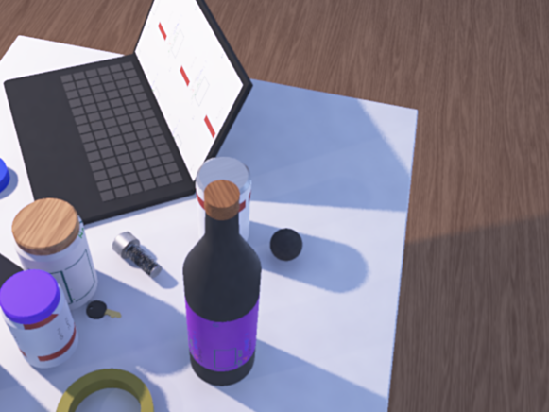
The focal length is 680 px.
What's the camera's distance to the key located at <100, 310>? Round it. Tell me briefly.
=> About 83 centimetres.
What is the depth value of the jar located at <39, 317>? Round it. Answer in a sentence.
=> It's roughly 70 centimetres from the lens.
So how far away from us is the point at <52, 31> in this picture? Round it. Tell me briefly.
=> 218 centimetres from the camera.
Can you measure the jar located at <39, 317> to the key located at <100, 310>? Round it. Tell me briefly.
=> Roughly 13 centimetres.
